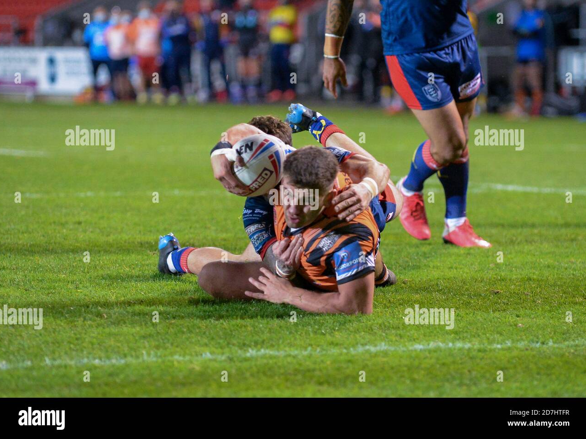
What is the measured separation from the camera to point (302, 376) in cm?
326

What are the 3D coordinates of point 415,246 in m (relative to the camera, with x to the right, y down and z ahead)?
(0.87, 0.19, 6.10)

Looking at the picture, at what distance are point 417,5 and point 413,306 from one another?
6.85ft

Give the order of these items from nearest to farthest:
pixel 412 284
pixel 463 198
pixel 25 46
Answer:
pixel 412 284 < pixel 463 198 < pixel 25 46

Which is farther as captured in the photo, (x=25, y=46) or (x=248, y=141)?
(x=25, y=46)

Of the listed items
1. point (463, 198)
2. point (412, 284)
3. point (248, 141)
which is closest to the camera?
point (248, 141)

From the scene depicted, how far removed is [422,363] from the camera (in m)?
3.42

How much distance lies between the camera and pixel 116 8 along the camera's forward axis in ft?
102

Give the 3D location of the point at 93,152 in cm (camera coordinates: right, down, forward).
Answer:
(-272, -91, 1171)

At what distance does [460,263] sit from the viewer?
5.49 metres

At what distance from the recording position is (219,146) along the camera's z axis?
4.28 metres

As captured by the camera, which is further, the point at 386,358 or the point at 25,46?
the point at 25,46

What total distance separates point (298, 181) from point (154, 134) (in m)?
11.0

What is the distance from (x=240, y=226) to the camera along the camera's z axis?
6.65 metres

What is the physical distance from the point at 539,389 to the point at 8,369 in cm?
200

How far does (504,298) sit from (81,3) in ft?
98.6

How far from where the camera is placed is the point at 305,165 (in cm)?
382

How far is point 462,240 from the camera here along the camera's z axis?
6057mm

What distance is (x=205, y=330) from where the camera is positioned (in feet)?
12.6

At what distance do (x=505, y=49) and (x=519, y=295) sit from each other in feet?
55.9

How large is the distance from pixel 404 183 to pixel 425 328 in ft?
8.48

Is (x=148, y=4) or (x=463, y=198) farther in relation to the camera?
(x=148, y=4)

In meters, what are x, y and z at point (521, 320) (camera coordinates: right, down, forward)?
(1.09, 0.49, 4.10)
